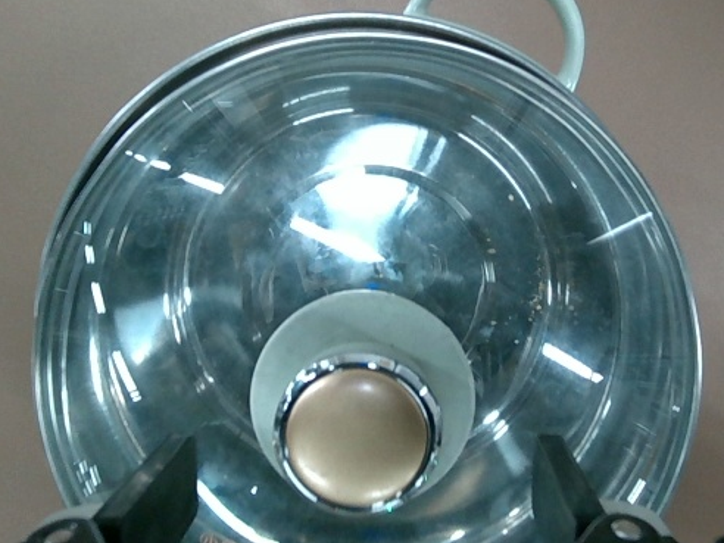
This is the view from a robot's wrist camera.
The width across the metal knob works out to 3.9 centimeters.
